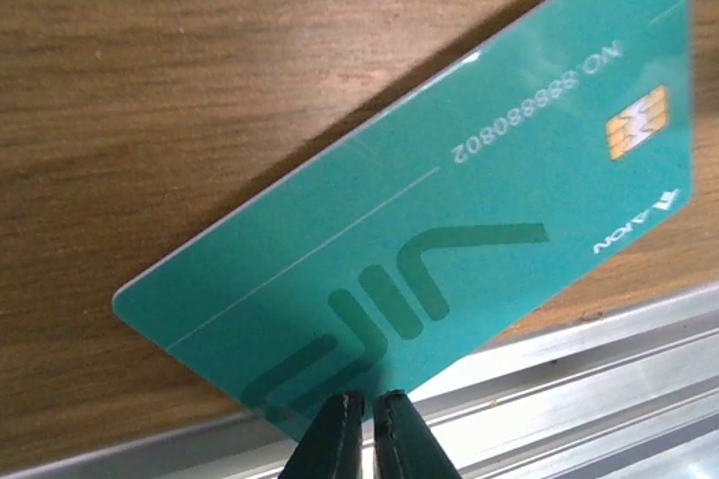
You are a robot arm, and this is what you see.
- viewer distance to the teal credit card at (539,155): 0.08 m
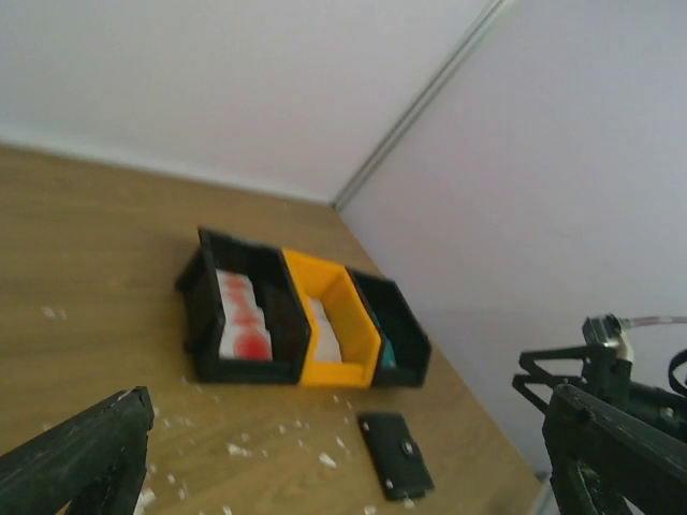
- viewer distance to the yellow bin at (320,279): 0.63 m
